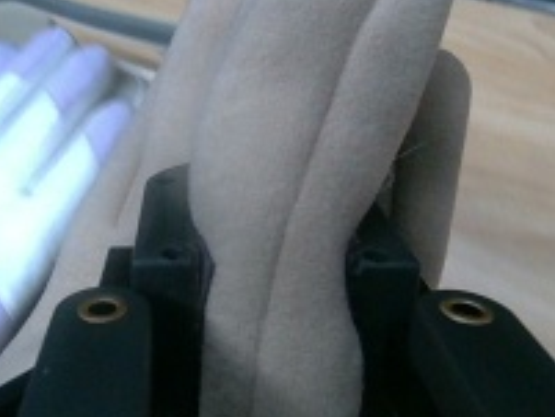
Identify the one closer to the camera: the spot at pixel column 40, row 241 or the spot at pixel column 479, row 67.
spot at pixel column 40, row 241

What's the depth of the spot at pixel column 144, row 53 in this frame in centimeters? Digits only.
26.3

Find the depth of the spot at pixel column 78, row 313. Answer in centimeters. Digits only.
7.0

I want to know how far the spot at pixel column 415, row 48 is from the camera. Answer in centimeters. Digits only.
7.9

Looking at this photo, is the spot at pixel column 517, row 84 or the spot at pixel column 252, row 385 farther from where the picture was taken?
spot at pixel column 517, row 84

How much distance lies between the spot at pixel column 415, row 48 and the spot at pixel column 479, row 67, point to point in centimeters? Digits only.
26.8

